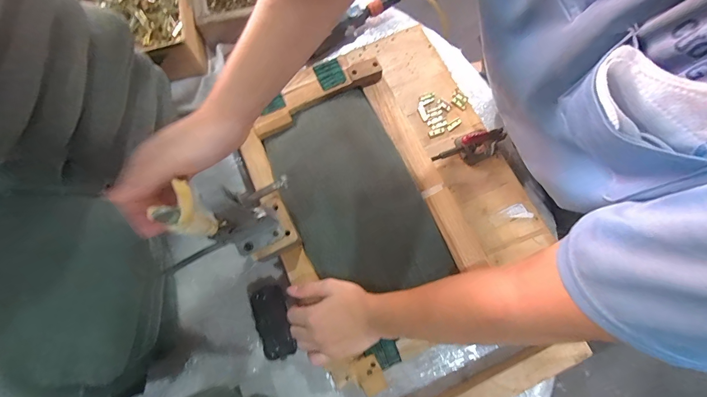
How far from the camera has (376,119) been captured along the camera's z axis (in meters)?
0.59

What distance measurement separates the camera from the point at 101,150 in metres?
0.38

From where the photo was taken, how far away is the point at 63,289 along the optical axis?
36.3 centimetres

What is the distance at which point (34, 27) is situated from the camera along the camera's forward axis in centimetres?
29.5

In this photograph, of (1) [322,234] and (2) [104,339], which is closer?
(2) [104,339]

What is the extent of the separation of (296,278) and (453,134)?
376mm

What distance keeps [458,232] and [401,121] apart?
0.703 feet

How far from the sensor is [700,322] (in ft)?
0.55

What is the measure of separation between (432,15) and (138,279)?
5.214 feet

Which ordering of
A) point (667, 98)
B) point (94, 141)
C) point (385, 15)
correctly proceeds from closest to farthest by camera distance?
point (667, 98) → point (94, 141) → point (385, 15)

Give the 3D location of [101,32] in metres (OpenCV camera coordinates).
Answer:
(-0.287, -0.189, 0.390)

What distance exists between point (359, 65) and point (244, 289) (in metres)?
0.43

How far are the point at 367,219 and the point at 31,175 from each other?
1.306 feet

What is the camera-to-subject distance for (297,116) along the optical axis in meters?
0.59

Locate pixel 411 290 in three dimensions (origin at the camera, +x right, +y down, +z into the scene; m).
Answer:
(0.070, 0.110, 0.408)

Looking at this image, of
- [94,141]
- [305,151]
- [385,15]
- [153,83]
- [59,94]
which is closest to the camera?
[59,94]

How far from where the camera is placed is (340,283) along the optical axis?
490 millimetres

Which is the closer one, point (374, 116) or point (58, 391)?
point (58, 391)

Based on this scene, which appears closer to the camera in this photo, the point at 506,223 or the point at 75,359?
the point at 75,359

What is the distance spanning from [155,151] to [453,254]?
0.43 metres

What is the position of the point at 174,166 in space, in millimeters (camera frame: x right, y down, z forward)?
(-163, -29, 312)

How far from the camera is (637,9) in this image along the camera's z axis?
0.18 metres

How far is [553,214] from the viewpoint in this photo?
0.62 m
